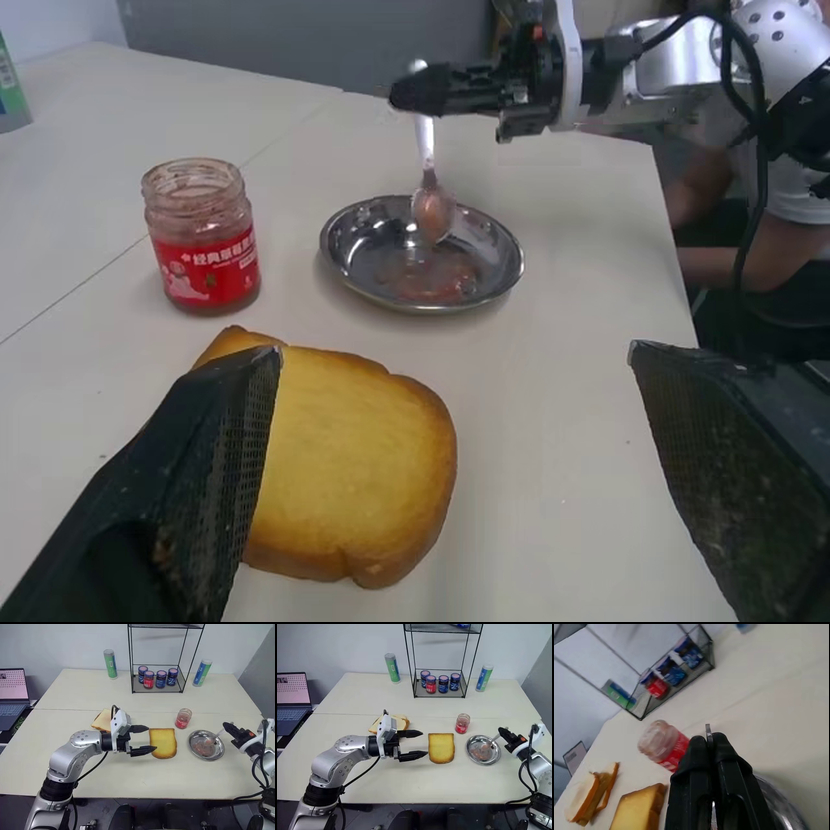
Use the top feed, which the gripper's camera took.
Operator: What is the true 3D distance from the spot at (354, 252) to the jam near (435, 282) (centimeters)? Reply in plain English.
Robot: They're about 6.3 cm apart.
Operator: What's the distance from my viewpoint to the spoon near (428, 194) (centimeters)? Reply in plain English.
Robot: About 37.9 cm from the camera.
Operator: distance camera the spot at (354, 252)
I need it in centimeters. Reply in plain English.
Robot: The camera is 37.1 cm from the spot at (354, 252).
Operator: What's the camera's distance to the spot at (212, 356) (centimeters)? Reply in plain English.
Robot: Maybe 26.2 cm.
Operator: Need depth of the spot at (721, 391) from the camera. I need it in centimeters. Reply in plain English.
Robot: 7.1 cm.
Operator: Camera-to-jam near (435, 282) range (centimeters)? Reply in plain English.
Robot: Its depth is about 35.7 cm.
Operator: So which is further, the spot at (566, 250) or the spot at (192, 467)? Reply in plain English.
Robot: The spot at (566, 250) is more distant.
Operator: please estimate depth for the spot at (428, 459)
I need it in centimeters. Reply in plain English.
Robot: The depth is 22.7 cm.
